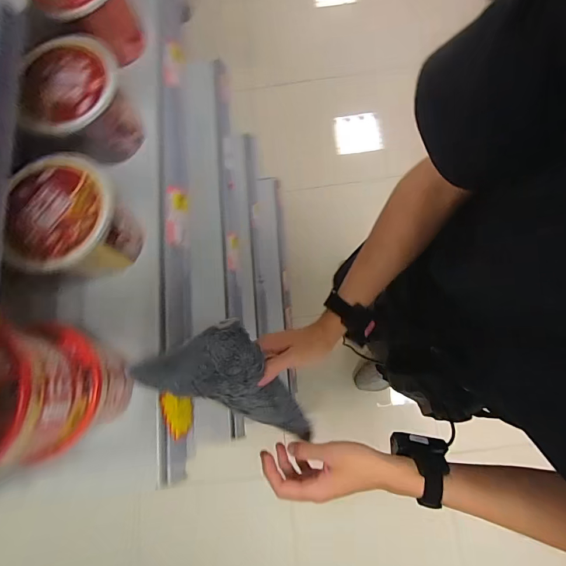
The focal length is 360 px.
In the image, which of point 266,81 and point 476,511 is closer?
point 476,511

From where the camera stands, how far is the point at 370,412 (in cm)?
138.8

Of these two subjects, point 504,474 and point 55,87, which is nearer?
point 504,474

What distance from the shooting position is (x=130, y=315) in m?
0.502

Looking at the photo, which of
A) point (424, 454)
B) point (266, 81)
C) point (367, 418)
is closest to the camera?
point (424, 454)

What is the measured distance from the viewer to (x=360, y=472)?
0.413m

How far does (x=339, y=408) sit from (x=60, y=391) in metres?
1.215

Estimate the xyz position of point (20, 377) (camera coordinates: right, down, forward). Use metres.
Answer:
(-0.207, 0.075, 0.310)

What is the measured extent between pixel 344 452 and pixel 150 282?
0.339m

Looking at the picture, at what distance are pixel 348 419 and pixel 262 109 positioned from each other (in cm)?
161.6

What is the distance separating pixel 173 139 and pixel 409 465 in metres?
0.722

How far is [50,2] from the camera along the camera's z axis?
0.503m

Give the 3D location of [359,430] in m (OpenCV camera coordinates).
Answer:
(0.278, 0.526, 1.270)

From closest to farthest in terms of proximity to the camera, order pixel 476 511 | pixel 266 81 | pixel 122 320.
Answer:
pixel 476 511 → pixel 122 320 → pixel 266 81

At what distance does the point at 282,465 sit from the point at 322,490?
85 millimetres

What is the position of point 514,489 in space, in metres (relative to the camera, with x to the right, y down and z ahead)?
(0.258, 0.230, 0.379)

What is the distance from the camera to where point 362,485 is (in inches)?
16.24

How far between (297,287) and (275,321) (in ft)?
0.559

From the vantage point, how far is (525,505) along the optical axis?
1.202 ft

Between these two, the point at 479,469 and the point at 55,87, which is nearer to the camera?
the point at 479,469

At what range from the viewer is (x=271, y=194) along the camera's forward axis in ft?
4.983

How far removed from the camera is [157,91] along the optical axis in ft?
2.245

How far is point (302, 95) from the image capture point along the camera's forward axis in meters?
1.976
